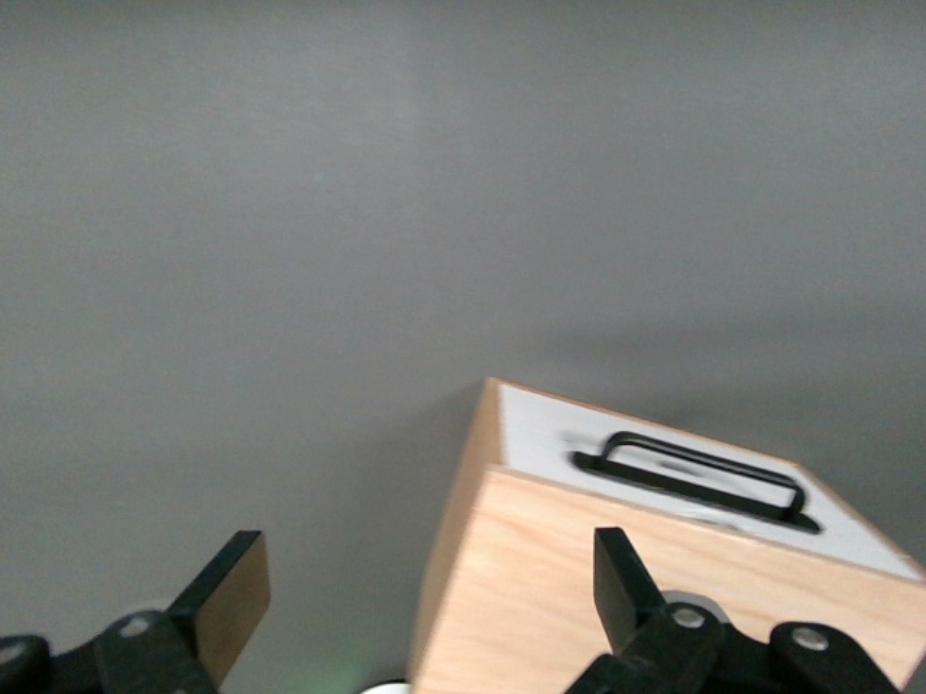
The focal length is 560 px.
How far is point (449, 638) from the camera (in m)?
0.41
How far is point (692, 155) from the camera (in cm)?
51.8
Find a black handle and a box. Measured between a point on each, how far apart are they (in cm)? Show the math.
Black handle: at (599, 463), depth: about 42.4 cm
Box: at (510, 625), depth: about 40.7 cm
Gap in the image plane: about 13.4 cm
Depth gap = 42.4 - 40.7 = 1.7 cm
Total distance = sqrt(gap in the image plane^2 + depth gap^2) = sqrt(13.4^2 + 1.7^2) = 13.5 cm
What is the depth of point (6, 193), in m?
0.54
